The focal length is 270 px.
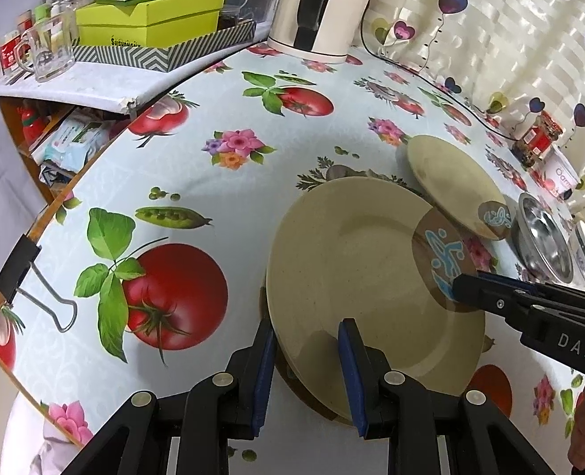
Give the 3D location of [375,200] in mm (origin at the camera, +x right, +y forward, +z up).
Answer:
(52, 167, 24)

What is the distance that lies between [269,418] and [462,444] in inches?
3.96

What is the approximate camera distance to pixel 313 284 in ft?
0.438

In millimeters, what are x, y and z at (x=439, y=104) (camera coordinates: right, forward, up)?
(277, 424, 263)

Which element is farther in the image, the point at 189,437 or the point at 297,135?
the point at 297,135

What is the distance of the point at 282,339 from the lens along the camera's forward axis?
109 mm

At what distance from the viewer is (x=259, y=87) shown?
0.286 m

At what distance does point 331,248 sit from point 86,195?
18.7 cm

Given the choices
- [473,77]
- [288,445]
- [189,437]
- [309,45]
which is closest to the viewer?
[189,437]

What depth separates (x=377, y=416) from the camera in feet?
0.201

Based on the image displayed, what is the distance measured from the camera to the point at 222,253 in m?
0.167

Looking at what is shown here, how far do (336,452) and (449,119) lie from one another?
1.623 feet

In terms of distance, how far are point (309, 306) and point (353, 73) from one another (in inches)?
16.01

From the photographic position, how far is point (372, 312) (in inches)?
5.62

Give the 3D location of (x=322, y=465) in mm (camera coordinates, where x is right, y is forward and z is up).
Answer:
(14, 108, -121)

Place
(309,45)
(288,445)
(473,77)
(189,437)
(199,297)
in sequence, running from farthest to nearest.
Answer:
1. (473,77)
2. (309,45)
3. (199,297)
4. (288,445)
5. (189,437)

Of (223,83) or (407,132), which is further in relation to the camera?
(407,132)

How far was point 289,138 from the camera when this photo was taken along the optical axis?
24.1cm

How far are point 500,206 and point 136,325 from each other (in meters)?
0.361

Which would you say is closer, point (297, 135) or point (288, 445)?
point (288, 445)

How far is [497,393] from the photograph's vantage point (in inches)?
5.74

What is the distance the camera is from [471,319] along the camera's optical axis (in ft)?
0.487

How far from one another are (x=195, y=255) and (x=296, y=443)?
0.410 feet
